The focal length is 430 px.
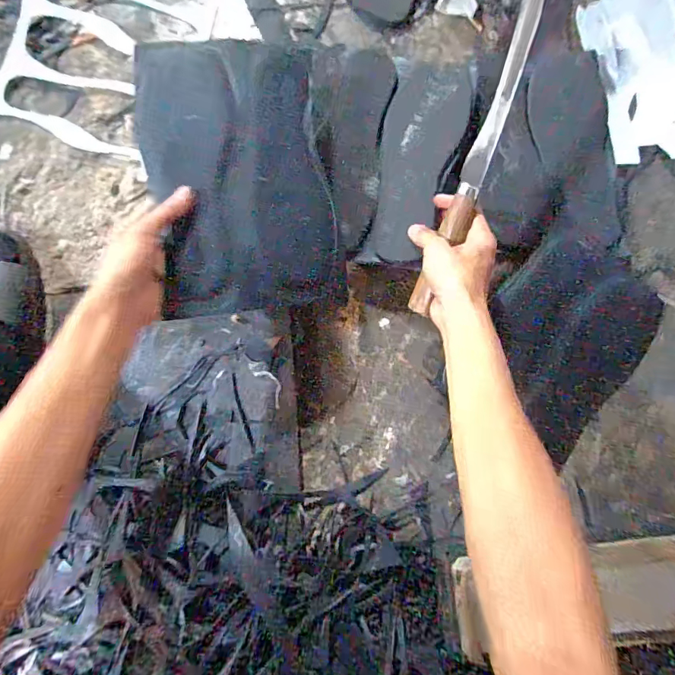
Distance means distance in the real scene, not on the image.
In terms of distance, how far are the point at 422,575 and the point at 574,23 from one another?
0.706 metres

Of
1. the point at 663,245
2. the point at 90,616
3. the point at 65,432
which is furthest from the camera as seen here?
the point at 663,245

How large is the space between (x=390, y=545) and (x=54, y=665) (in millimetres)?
334

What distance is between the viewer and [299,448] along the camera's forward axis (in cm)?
51.1

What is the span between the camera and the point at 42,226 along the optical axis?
54.6 cm

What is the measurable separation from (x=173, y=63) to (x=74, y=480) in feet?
1.266

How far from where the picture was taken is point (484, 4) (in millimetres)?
552

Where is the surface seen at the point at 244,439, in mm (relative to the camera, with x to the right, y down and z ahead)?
(-105, 110, 503)

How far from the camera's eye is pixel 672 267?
523 mm

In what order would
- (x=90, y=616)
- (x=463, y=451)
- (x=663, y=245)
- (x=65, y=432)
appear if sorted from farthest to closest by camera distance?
(x=663, y=245)
(x=90, y=616)
(x=463, y=451)
(x=65, y=432)

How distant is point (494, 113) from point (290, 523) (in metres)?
0.474

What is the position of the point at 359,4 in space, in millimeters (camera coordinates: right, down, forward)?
(30, -464, 546)

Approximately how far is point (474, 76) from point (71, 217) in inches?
21.48

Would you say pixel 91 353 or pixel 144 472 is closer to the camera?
pixel 91 353

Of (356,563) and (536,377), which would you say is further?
(536,377)

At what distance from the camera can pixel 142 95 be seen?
399 millimetres

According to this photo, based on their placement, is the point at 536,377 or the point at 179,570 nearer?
the point at 179,570

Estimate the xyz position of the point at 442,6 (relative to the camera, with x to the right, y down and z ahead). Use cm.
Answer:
(14.5, -46.1, 54.9)

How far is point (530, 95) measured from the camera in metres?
0.530

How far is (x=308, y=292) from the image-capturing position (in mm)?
511

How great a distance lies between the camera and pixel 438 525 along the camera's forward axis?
49.3cm

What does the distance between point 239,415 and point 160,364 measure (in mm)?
111

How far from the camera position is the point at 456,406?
37.9 cm
